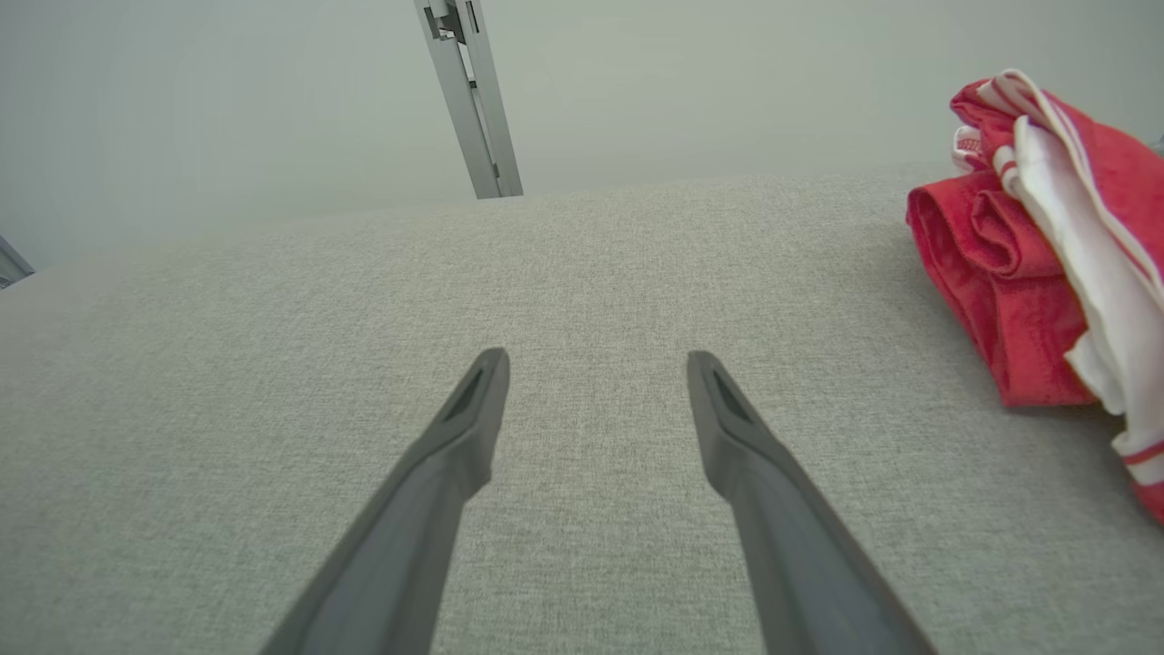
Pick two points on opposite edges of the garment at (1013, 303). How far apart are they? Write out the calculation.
Physical size ≈ 9.9 cm
Edge pixels: (943, 181), (1072, 403)
Apparent size = √((1072 - 943)² + (403 - 181)²) = 257 px
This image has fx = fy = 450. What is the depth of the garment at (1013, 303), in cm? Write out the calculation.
Distance = focal length · physical size / apparent size = 450 · 9.9 / 257 = 17.3 cm
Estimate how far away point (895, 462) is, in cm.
16.0
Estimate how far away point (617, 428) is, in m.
0.184
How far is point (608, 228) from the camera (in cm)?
31.4
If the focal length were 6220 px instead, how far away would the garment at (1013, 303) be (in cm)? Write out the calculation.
Distance = focal length · physical size / apparent size = 6220 · 9.9 / 257 = 239.6 cm
